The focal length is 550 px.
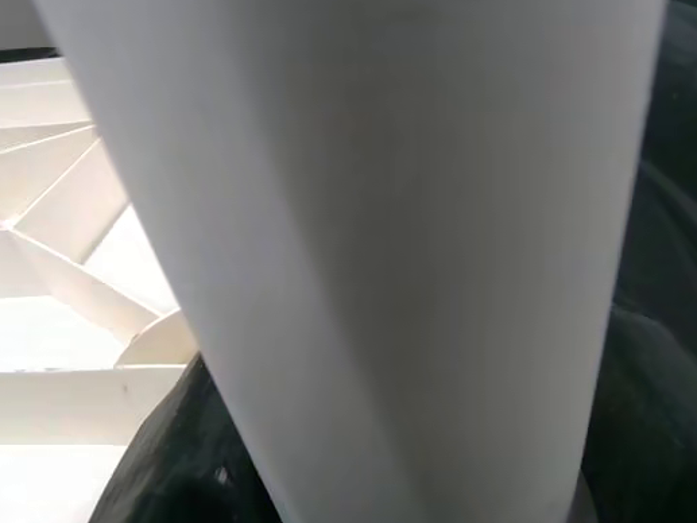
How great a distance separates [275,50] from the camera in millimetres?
42

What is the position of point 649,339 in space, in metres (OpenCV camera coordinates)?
(0.036, 0.009, 0.064)

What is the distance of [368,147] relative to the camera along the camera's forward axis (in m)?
0.045

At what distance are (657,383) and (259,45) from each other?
0.177 feet

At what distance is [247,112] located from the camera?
0.147 feet

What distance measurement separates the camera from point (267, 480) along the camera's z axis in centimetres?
6.1

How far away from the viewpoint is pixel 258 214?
0.050 meters

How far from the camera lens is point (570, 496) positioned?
0.206 feet

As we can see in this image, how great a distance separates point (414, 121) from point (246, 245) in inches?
0.77

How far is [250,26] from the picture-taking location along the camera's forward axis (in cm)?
4.2

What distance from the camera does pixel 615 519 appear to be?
2.45 inches

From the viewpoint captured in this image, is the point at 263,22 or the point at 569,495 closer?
the point at 263,22

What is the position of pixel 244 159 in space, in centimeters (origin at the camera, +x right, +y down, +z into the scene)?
(-0.9, -0.9, 4.7)

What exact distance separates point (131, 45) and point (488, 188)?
0.109 feet

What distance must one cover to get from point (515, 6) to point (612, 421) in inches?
1.84

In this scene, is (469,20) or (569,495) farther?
(569,495)

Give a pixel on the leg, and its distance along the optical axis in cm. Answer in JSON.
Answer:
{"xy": [386, 210], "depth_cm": 4.8}
